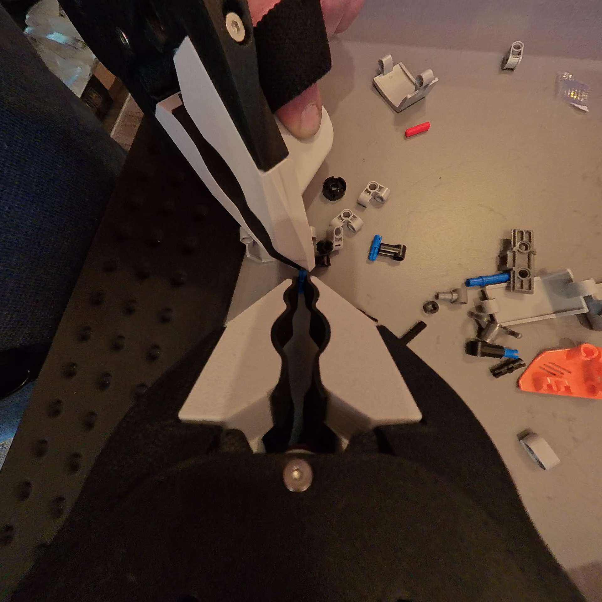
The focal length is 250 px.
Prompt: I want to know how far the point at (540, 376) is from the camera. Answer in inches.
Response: 5.3 inches

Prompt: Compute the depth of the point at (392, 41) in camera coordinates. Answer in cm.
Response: 19.3 centimeters

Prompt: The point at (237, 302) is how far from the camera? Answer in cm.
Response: 16.5 centimeters

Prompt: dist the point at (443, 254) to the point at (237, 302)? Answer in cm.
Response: 13.4 centimeters

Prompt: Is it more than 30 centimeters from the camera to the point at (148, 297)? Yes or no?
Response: no

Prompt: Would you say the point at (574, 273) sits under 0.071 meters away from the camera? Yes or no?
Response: no

